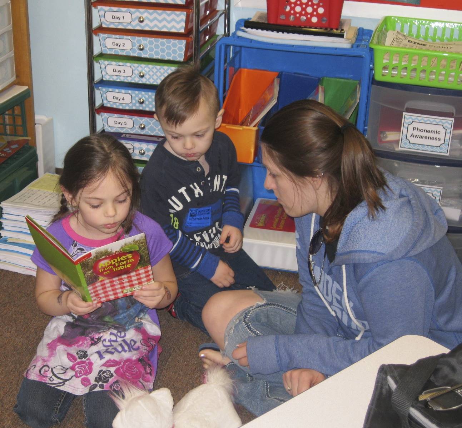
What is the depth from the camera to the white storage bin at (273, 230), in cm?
180.7
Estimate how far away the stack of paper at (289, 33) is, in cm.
164.0
